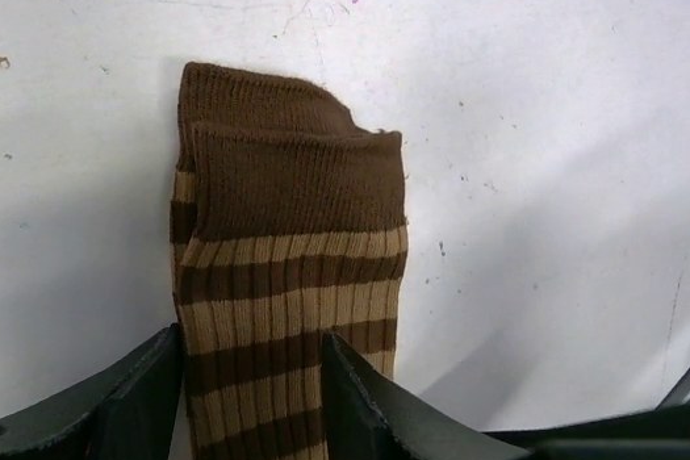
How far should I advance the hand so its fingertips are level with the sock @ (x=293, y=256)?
~22 mm
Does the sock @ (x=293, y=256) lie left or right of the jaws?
Right
